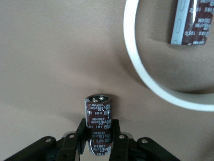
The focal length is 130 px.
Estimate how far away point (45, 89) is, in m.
0.162
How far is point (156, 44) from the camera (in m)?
0.133
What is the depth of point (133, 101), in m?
0.154
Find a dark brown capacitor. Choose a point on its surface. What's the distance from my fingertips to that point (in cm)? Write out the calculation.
Where the fingertips would meet: pixel (100, 131), depth ≈ 16.4 cm
Dark brown capacitor: pixel (98, 126), depth ≈ 13.4 cm
Forward = object depth - fingertip depth = 13.4 - 16.4 = -3.0 cm
Right of the fingertips ≈ 0.0 cm
Down from the fingertips ≈ -1.7 cm
Straight-line distance = sqrt(forward^2 + right^2 + down^2) = sqrt((-3.0)^2 + 0.0^2 + (-1.7)^2) = 3.4 cm
